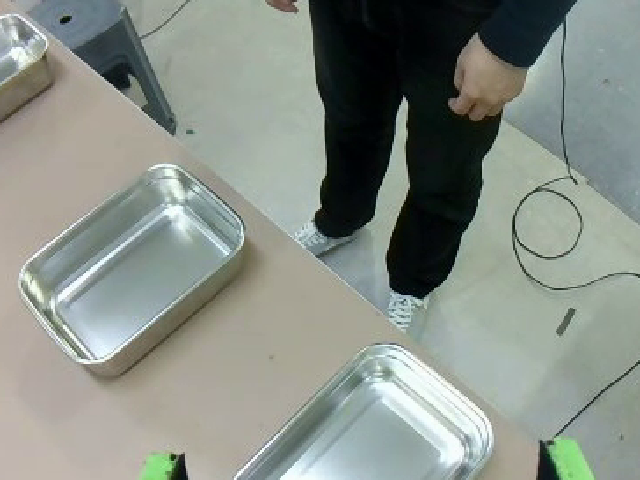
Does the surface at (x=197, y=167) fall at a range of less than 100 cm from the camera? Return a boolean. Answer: True
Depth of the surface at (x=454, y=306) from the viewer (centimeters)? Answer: 155.3
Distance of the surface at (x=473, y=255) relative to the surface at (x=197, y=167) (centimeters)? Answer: 113.5
